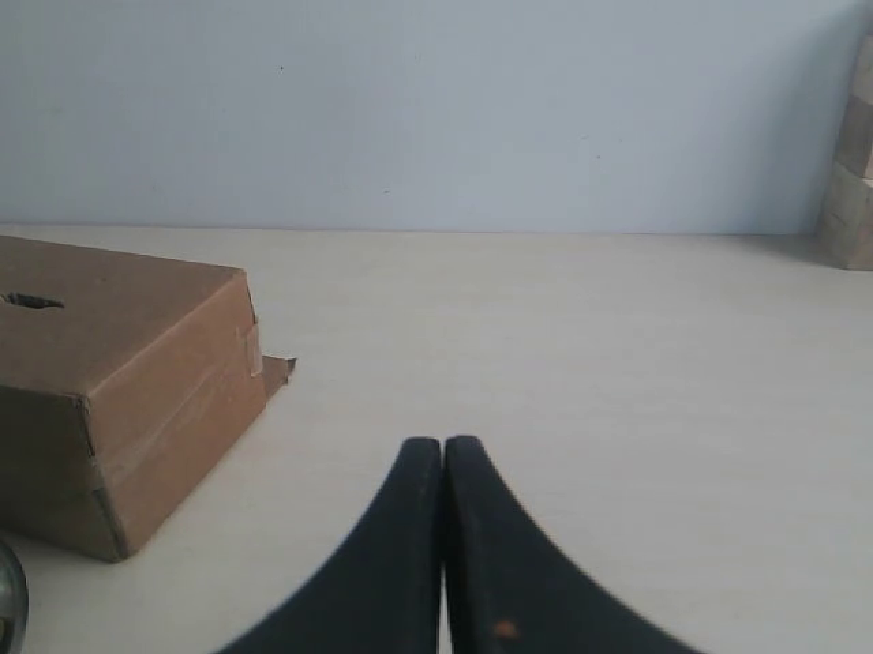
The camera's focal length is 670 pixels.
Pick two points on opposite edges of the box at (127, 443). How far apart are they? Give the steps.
Physical size ≈ 16.7 cm
Edge pixels: (112, 562), (153, 257)
Size in the image = √((153 − 112)² + (562 − 257)²) = 308 px
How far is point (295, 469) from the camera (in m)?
0.399
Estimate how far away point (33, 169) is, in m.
0.681
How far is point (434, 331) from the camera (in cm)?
52.3
